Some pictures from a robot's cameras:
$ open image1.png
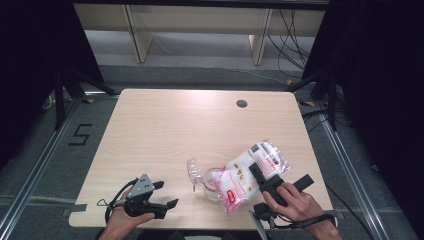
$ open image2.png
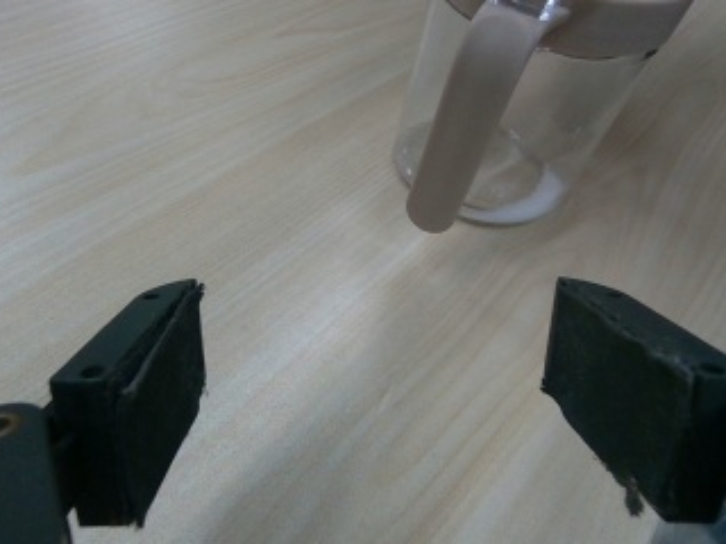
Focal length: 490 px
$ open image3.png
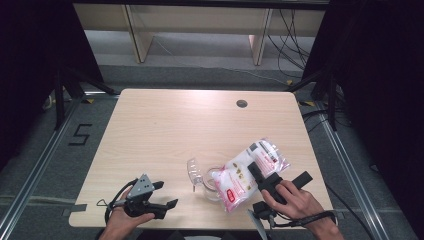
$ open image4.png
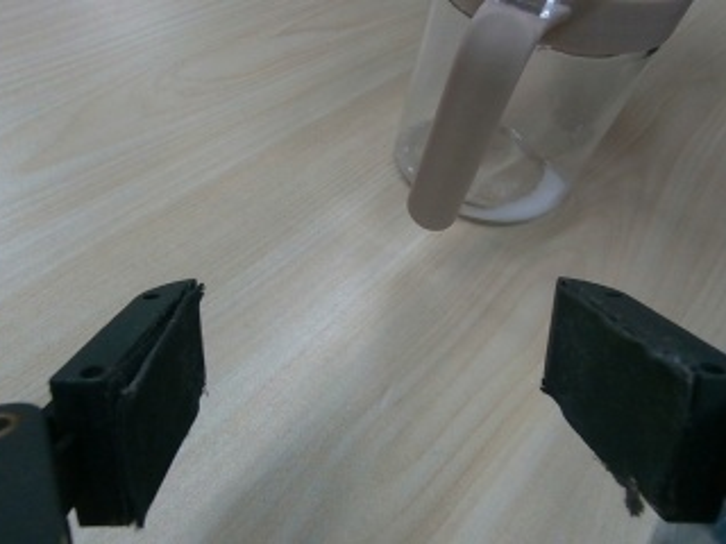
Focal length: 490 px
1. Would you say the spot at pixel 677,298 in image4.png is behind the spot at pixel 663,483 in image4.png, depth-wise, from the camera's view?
Yes
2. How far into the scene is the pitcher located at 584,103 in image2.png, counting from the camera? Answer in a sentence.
The pitcher located at 584,103 in image2.png has a depth from the camera of 0.164 m.
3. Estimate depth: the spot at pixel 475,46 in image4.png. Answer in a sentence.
The camera sees the spot at pixel 475,46 in image4.png at a depth of 0.128 m.
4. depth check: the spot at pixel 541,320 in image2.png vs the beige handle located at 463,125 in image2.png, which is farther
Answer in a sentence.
Comparing the beige handle located at 463,125 in image2.png and the spot at pixel 541,320 in image2.png, the more distant object is the spot at pixel 541,320 in image2.png.
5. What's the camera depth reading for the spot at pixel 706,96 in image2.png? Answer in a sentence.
The spot at pixel 706,96 in image2.png lies at roughly 0.310 m from the camera.
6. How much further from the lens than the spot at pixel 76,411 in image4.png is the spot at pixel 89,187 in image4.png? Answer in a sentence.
The additional distance from the camera to the spot at pixel 89,187 in image4.png, beyond the spot at pixel 76,411 in image4.png, is 0.127 m.
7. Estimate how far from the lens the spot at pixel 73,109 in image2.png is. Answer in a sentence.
The distance from the camera to the spot at pixel 73,109 in image2.png comes out to 0.214 m.
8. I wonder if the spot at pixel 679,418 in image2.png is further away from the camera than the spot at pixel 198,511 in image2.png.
No
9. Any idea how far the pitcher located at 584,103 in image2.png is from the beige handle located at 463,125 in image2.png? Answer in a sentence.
A straight line from the pitcher located at 584,103 in image2.png to the beige handle located at 463,125 in image2.png would be 0.053 m long.
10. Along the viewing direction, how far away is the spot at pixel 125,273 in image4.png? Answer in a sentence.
The spot at pixel 125,273 in image4.png is at a depth of 0.167 m.
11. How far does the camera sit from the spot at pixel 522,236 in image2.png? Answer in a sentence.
The range from the camera to the spot at pixel 522,236 in image2.png is 0.208 m.
